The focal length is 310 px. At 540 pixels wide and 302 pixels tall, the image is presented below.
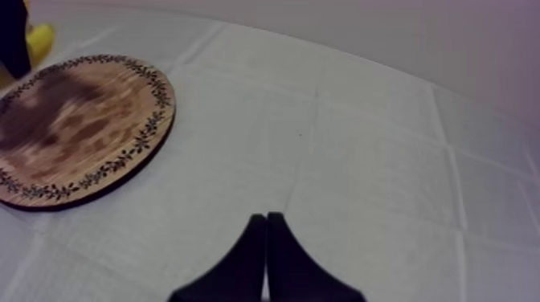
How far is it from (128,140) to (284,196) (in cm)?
18.8

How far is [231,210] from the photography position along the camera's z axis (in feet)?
0.992

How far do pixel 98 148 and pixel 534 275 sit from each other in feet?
1.901

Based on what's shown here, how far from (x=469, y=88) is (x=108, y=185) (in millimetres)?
676

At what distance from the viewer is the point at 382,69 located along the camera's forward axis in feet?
1.909

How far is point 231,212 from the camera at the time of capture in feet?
0.985

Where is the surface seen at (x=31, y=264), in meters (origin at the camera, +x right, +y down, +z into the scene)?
(-0.229, 0.104, 0.209)

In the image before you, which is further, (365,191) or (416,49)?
(416,49)

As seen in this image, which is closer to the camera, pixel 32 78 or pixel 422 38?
pixel 32 78

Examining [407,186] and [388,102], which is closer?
[407,186]

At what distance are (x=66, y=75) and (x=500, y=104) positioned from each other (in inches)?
33.66

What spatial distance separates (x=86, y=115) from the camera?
34.7 cm

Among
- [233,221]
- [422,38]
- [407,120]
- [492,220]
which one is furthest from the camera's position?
[422,38]

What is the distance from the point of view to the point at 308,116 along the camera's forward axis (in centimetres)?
42.8

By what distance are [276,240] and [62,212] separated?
0.273 m

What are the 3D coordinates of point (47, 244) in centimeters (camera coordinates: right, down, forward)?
(-22.0, 8.8, 22.8)

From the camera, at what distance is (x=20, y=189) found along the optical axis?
0.820 ft

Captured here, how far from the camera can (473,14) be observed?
1.615 feet

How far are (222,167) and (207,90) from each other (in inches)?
5.82

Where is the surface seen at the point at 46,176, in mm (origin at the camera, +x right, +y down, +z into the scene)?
(-255, 26, 272)

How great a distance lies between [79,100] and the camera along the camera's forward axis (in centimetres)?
36.3

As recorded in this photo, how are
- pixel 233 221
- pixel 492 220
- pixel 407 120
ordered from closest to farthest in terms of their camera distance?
1. pixel 233 221
2. pixel 492 220
3. pixel 407 120

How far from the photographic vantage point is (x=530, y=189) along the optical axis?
1.352 ft
